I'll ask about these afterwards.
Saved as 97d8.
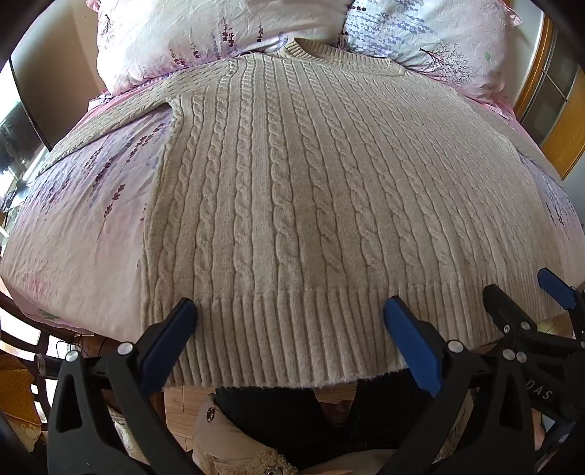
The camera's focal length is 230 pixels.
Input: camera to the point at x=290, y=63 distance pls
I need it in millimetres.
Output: 275
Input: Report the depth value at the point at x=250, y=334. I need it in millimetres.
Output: 102
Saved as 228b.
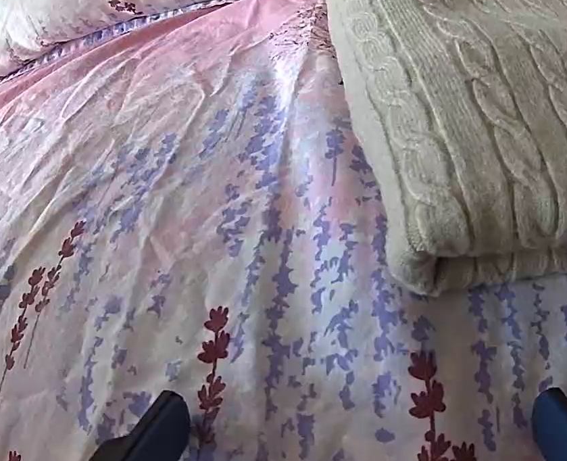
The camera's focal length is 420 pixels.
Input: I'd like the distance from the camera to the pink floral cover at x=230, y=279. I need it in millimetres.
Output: 140
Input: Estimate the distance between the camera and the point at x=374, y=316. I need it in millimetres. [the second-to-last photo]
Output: 107
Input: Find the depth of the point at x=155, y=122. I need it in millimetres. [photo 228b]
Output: 209
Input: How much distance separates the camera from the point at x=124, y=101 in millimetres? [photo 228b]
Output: 231
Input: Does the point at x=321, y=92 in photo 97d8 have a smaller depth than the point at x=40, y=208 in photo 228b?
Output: No
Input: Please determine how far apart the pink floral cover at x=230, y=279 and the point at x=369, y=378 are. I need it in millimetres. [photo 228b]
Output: 58
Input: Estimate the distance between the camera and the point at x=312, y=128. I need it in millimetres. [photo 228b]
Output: 171
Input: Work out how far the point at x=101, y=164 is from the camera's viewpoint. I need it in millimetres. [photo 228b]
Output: 195
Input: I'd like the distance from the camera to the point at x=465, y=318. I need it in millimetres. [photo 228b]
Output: 116
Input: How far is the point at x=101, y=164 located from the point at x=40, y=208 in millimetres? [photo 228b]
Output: 38
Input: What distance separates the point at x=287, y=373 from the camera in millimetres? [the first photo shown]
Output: 94
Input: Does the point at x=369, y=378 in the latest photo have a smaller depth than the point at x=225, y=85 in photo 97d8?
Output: Yes
